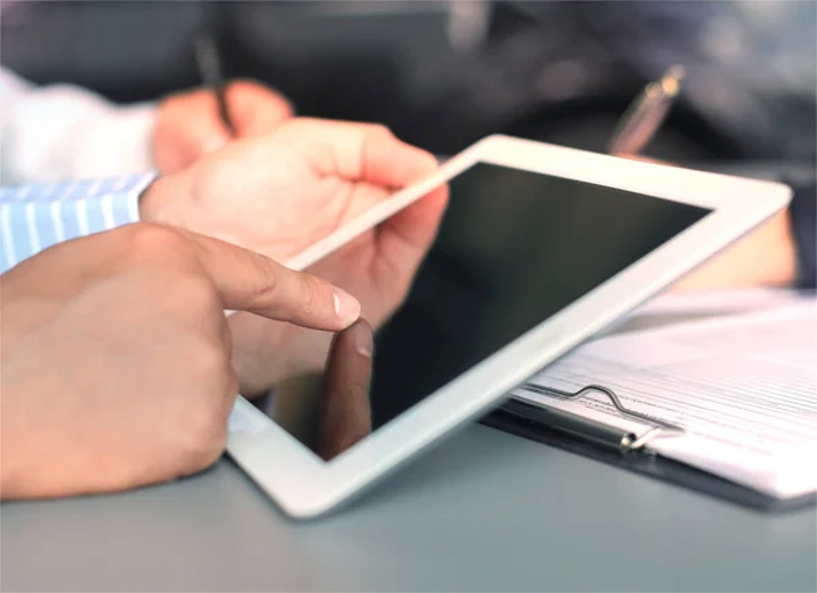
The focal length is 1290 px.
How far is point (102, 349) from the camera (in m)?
0.432
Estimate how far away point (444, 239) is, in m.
0.544
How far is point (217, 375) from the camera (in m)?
0.438
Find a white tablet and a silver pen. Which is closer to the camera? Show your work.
White tablet: pixel (505, 296), depth ~ 47.5 cm
Silver pen: pixel (646, 113), depth ~ 78.2 cm
Compare the depths: 47.5 < 78.2
Answer: white tablet
